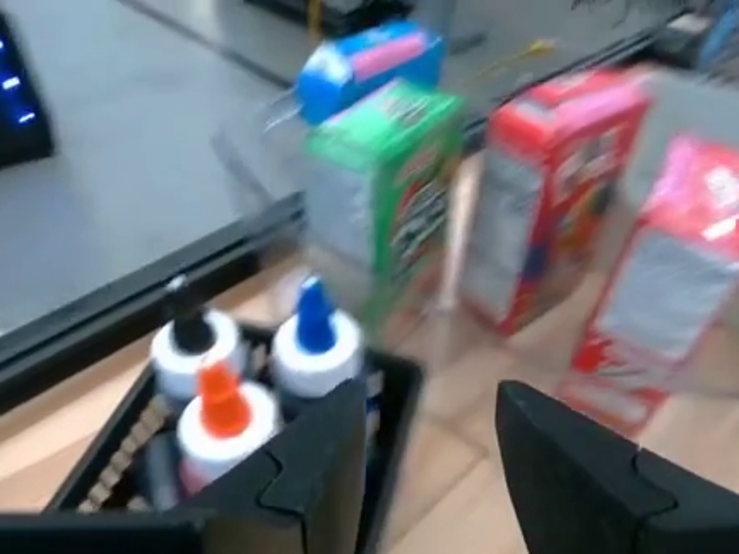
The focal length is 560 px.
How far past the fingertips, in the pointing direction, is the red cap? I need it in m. 0.038
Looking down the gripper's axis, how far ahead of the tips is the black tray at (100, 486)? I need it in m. 0.070
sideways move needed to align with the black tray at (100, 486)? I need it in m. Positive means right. -0.114
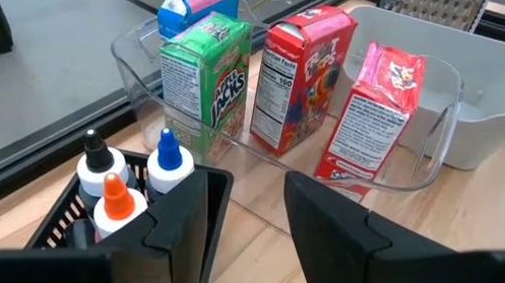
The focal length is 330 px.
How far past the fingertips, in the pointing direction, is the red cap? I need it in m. 0.042
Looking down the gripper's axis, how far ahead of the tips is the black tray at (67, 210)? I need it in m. 0.096
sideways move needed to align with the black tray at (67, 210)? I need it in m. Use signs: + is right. -0.114
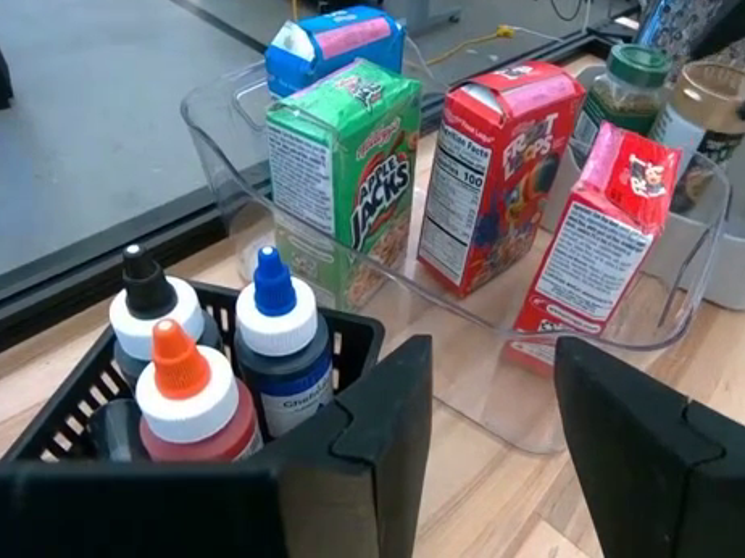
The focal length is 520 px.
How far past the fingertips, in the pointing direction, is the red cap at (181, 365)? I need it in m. 0.034
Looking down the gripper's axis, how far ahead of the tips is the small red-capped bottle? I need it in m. 0.033
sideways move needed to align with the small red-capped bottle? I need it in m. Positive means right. -0.085
